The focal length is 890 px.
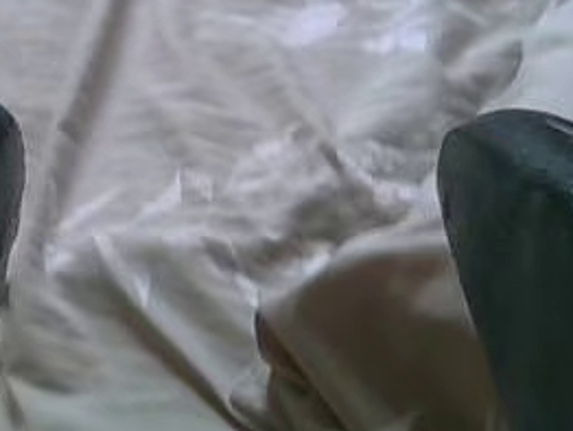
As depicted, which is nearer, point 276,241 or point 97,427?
point 97,427

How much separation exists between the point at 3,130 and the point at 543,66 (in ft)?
1.296

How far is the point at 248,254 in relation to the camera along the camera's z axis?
0.458 m

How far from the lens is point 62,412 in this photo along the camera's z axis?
1.318 feet

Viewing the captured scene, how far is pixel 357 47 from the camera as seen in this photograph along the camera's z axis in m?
0.579

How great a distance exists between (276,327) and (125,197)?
0.479 ft

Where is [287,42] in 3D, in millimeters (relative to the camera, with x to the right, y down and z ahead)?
(0, -115, 582)

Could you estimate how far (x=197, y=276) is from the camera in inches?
17.63

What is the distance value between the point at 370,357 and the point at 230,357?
0.279 feet

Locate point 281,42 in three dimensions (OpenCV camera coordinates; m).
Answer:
(-0.004, -0.115, 0.582)

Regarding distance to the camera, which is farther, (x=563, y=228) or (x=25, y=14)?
(x=25, y=14)

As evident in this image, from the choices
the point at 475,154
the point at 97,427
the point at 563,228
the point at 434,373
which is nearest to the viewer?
the point at 563,228

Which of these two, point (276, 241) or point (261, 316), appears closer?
point (261, 316)

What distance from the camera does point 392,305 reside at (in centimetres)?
35.1

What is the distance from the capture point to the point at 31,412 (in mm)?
401

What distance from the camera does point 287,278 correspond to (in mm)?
452

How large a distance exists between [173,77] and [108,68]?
0.045 metres

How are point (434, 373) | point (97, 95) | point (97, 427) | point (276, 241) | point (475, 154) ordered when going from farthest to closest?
point (97, 95)
point (276, 241)
point (97, 427)
point (434, 373)
point (475, 154)

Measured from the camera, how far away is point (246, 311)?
43.8 cm

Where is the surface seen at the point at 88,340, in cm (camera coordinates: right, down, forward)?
(-9.6, 6.0, 42.5)

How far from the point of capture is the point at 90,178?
494 mm

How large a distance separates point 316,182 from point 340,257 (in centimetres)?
13.2

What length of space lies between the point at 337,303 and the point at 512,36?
0.299 m
